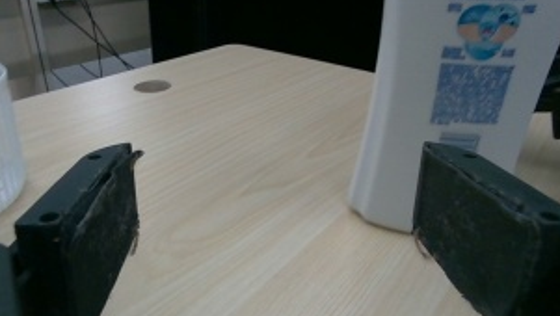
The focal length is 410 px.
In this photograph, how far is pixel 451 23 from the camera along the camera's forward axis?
233 mm

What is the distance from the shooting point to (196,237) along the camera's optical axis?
0.911ft

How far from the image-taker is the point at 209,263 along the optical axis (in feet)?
0.84

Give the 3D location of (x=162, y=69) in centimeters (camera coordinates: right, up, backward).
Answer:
(-19.1, 14.3, -63.4)

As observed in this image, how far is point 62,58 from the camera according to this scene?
1.59m

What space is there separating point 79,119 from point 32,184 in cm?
13.9

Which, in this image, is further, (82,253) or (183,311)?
(183,311)

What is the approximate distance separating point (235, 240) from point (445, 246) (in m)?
0.20

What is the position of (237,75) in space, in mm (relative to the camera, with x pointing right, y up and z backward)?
(-69, 131, -627)

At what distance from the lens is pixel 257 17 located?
4.765 feet

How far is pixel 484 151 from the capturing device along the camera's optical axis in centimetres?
26.2

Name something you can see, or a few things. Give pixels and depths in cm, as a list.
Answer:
- bottle [480,54]: 23.7 cm

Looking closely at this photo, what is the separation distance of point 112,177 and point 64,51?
5.880 ft

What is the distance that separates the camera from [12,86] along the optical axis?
5.001ft

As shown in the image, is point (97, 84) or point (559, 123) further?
point (97, 84)

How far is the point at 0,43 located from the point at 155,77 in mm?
1200

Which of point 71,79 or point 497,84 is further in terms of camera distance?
point 71,79

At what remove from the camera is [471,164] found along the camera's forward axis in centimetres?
8.8
